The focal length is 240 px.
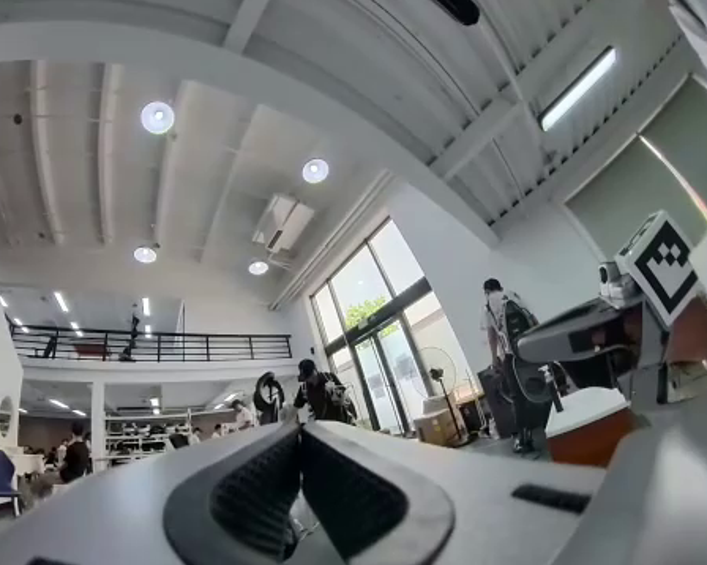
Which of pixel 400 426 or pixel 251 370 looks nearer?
pixel 400 426

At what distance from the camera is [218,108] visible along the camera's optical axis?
3435 mm

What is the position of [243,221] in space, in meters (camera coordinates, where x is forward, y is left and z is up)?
(5.595, 2.738, 1.623)

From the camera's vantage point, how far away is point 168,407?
15.517ft

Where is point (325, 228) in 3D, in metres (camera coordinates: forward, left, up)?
(5.922, 0.665, 1.375)

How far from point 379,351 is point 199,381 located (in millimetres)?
4277

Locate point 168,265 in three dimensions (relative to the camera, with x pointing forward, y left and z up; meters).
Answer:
(5.240, 4.977, 0.577)

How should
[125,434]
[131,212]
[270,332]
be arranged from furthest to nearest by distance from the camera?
1. [270,332]
2. [131,212]
3. [125,434]

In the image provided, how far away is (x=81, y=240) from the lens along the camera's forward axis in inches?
139.01

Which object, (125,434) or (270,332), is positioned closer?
(125,434)

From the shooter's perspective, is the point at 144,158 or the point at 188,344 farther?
the point at 188,344

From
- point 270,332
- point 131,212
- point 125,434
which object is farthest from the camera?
point 270,332

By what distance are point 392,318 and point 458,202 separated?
305.3 centimetres

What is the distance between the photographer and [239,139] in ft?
13.428

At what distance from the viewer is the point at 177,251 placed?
5329mm

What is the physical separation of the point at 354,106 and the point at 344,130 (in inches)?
11.10

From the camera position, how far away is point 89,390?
2783 mm

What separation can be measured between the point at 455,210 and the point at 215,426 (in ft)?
23.158

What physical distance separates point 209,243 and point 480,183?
6064 mm

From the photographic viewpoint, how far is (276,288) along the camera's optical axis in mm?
7366

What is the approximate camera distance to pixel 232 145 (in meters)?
4.135

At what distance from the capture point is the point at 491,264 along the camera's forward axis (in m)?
3.507

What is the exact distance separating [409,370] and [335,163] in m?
4.748
